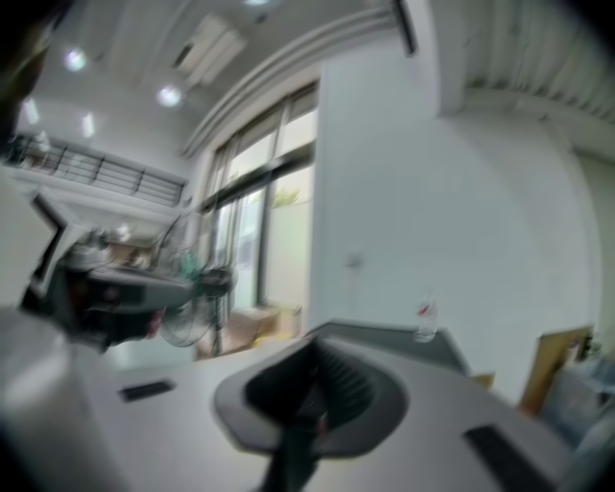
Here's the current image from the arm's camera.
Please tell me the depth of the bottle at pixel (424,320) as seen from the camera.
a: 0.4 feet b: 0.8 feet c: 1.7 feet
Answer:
c
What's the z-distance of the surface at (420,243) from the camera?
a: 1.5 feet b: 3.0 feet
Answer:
b
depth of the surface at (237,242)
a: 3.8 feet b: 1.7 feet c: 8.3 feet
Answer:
c
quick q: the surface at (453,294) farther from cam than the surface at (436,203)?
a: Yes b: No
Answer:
b
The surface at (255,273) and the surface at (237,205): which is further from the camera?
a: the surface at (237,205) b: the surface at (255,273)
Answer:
a
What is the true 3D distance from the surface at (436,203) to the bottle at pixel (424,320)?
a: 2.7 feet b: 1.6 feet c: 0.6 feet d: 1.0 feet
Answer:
a
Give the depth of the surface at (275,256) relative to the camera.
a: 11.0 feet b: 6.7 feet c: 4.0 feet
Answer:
b
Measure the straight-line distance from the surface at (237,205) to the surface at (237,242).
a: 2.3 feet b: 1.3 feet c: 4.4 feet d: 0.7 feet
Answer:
a
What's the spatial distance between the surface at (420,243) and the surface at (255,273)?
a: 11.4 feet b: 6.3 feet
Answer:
b
